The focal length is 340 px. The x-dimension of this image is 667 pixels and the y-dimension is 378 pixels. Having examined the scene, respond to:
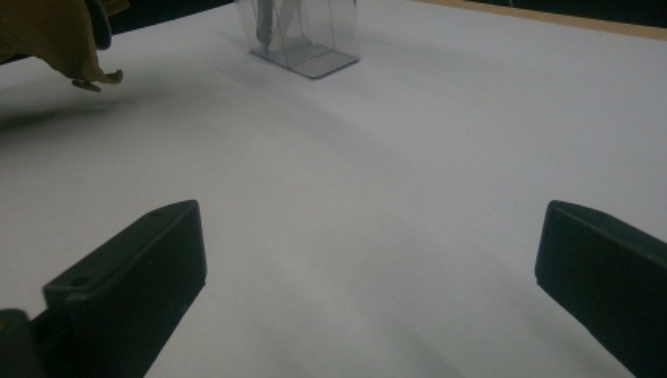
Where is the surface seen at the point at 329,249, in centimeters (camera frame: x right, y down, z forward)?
(-0.1, 2.9, 16.3)

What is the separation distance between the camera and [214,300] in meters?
0.149

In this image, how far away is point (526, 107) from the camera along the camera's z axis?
9.40 inches

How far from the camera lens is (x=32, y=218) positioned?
205mm

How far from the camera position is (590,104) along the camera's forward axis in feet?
0.765

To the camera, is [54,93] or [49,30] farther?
[54,93]

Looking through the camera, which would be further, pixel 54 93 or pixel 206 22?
pixel 206 22

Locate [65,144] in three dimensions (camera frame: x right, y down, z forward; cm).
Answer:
(-21.1, -3.6, 26.7)

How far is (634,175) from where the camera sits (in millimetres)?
177

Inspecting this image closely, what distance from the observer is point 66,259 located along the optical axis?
177 millimetres

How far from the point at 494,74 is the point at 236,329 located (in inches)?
10.80

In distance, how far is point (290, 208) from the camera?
0.187 metres

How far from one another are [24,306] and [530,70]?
36.9 cm

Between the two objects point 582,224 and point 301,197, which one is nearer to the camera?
point 582,224

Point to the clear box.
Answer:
(305, 35)

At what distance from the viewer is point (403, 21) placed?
0.413 meters

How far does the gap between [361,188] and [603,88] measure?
0.670 feet

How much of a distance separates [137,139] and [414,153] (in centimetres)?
20.8
